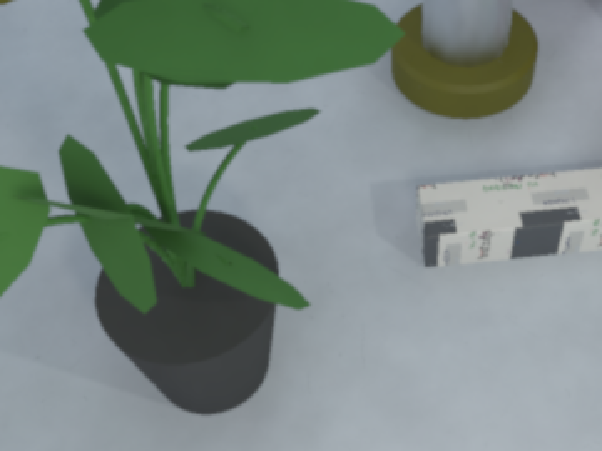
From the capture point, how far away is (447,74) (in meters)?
0.650

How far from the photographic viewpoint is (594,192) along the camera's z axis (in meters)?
0.574

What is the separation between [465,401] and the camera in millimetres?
533

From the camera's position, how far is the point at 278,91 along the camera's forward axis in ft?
2.304

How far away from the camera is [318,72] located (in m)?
0.239

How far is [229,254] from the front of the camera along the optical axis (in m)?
0.446

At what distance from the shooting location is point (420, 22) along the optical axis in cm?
68.6

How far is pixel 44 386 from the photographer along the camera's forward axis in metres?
0.564
